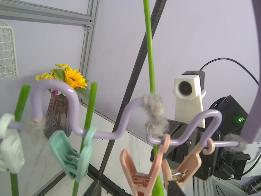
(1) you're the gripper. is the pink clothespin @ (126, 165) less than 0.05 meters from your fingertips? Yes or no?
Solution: Yes
